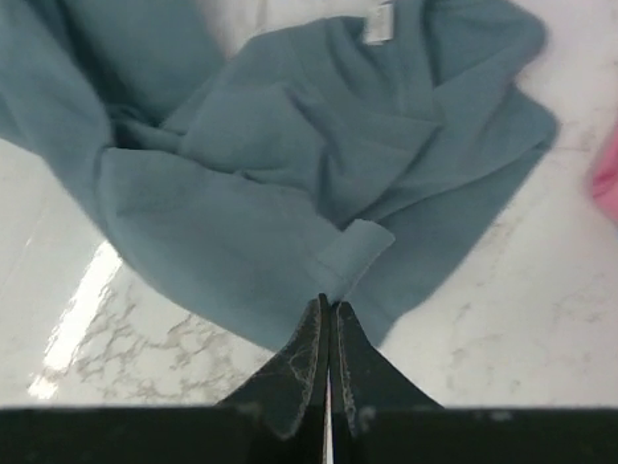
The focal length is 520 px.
Q1. How far is the spot at pixel (x=319, y=336) from me, looking through this camera? Answer in cm.
A1. 11.3 cm.

Q2. I'd like the distance from the camera to the spot at pixel (x=101, y=259). Answer in cm.
A2. 38.9 cm.

Q3. Which is closer: the spot at pixel (x=519, y=264), the spot at pixel (x=256, y=236)?
A3. The spot at pixel (x=256, y=236).

Q4. From where this photo was taken, how far away is the spot at pixel (x=35, y=134)? Answer in cm.
A4. 34.8 cm.

Q5. Please estimate how far the spot at pixel (x=440, y=230) lies from the spot at pixel (x=245, y=375). Answer in cm.
A5. 17.9 cm.

